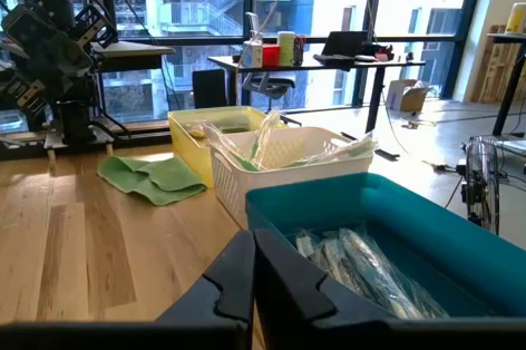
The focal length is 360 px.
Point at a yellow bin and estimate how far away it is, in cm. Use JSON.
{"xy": [240, 118], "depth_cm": 81.3}
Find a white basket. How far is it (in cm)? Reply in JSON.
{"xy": [299, 142], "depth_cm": 57.6}
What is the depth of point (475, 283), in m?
0.34
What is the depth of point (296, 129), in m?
0.57
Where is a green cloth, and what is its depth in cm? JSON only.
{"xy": [165, 181], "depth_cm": 56.9}
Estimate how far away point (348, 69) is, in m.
2.68
